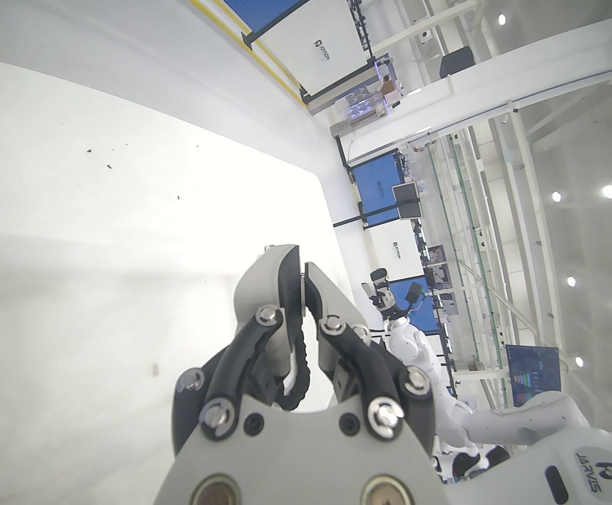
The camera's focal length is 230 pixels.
Input: Judging from the image, how far is the spot at [68, 409] from the spot at [169, 227] in mm?
Output: Roughly 189 mm in a straight line.
Input: quick q: the spot at [399, 209] under 3300 mm from the cam? (Y/N)
Output: Y
Input: Can you tell how far the spot at [457, 115] is from the camera in mm?
Output: Its depth is about 3617 mm.
